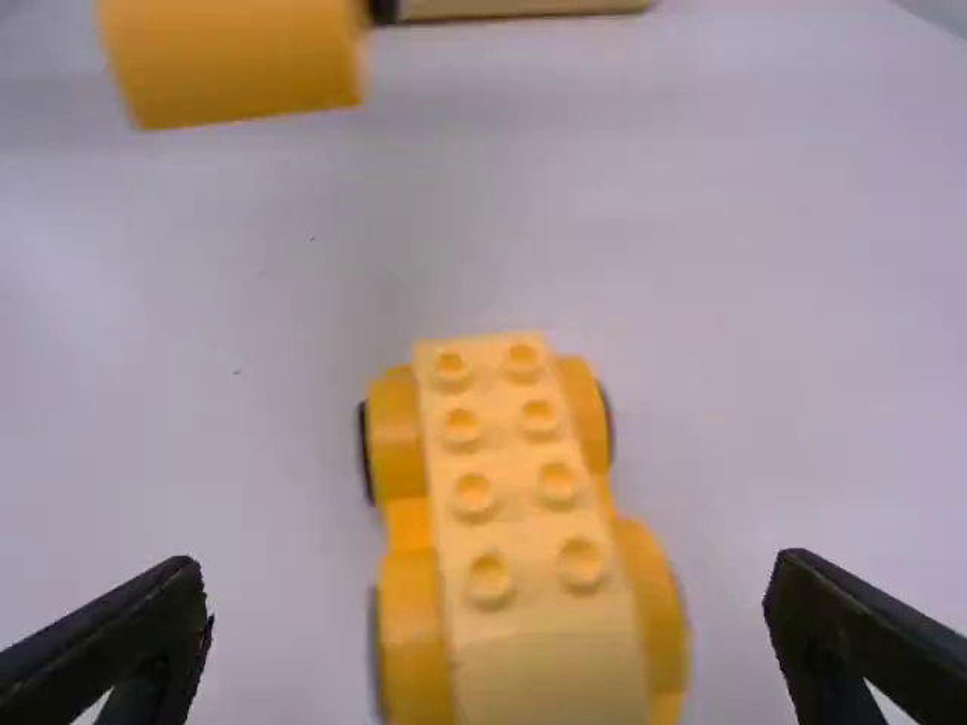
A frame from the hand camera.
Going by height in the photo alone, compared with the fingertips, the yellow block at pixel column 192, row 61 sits higher.
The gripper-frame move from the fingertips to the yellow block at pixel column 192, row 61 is 0.040 metres left, 0.076 metres up and 0.018 metres forward.
